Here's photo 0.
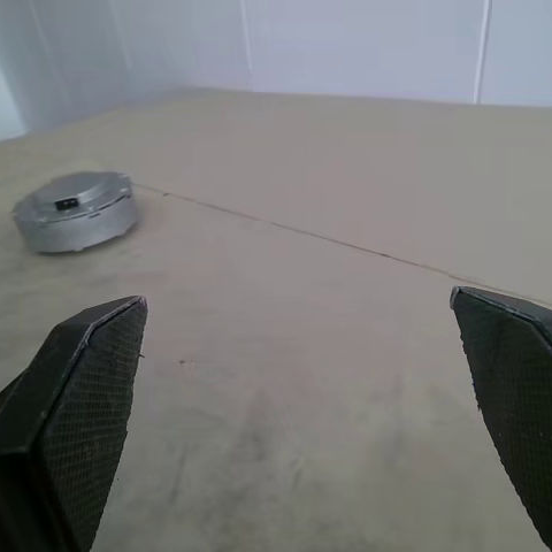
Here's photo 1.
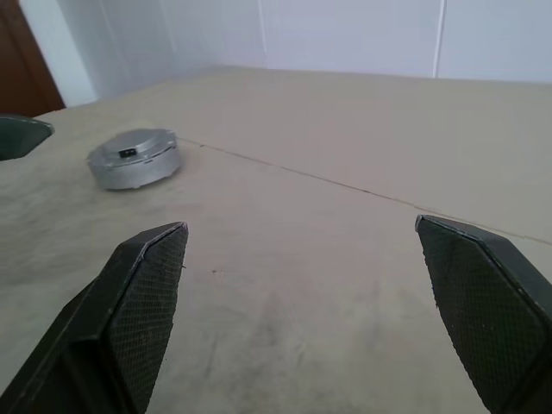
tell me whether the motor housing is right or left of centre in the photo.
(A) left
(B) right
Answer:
A
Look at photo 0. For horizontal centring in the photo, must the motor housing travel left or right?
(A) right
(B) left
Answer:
A
